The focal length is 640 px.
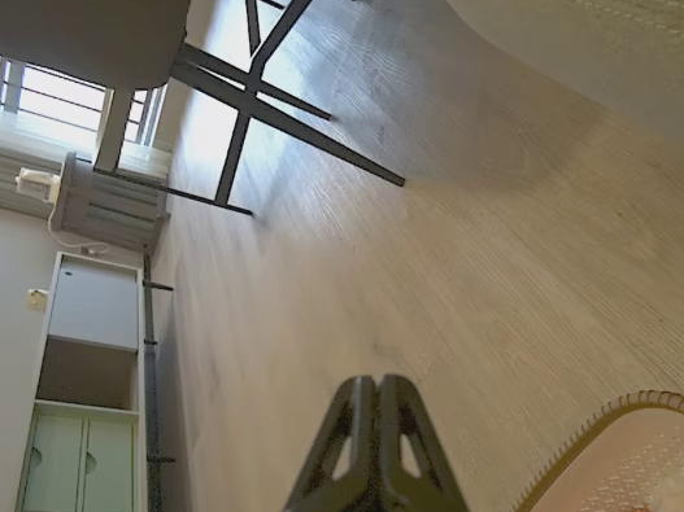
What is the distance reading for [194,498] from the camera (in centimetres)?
193.7

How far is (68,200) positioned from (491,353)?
317.3cm

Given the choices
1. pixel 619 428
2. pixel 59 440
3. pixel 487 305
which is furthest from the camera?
pixel 59 440

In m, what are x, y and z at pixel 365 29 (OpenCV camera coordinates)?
(0.055, -0.507, 1.451)

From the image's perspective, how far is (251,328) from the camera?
1.766 m

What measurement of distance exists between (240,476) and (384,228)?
2.661 ft

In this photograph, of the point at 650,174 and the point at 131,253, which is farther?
the point at 131,253

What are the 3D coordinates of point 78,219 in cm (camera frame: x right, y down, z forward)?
(-144.2, -19.7, 359.0)

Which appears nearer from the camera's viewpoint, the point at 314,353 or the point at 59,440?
the point at 314,353

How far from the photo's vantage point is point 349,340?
3.870ft

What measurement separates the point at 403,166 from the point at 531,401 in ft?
1.802

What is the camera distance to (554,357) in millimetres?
680

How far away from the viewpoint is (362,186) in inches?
50.28

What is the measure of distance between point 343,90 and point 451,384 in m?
0.867

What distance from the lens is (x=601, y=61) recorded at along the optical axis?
10.38 inches

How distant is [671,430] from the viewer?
39.6 cm

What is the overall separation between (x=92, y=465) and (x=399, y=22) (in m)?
1.528

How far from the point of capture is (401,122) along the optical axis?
1182 millimetres

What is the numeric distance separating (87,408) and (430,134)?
1572 millimetres

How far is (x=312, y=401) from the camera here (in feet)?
4.210

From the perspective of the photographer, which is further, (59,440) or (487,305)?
(59,440)

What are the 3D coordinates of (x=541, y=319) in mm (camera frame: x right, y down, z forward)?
(228, 72, 714)

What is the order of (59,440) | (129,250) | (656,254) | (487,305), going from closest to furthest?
(656,254)
(487,305)
(59,440)
(129,250)
